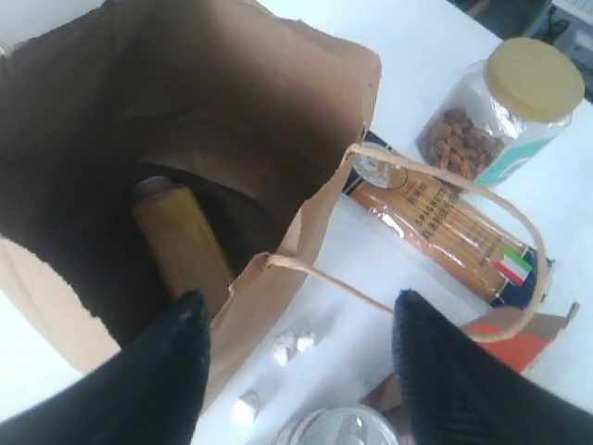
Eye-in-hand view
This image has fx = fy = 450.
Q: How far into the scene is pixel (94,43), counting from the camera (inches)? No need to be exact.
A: 11 inches
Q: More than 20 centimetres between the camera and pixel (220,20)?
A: yes
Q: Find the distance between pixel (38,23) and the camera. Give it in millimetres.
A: 543 millimetres
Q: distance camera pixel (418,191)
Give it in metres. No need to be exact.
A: 0.50 metres
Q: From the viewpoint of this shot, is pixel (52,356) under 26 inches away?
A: yes
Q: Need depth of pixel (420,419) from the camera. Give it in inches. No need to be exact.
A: 4 inches
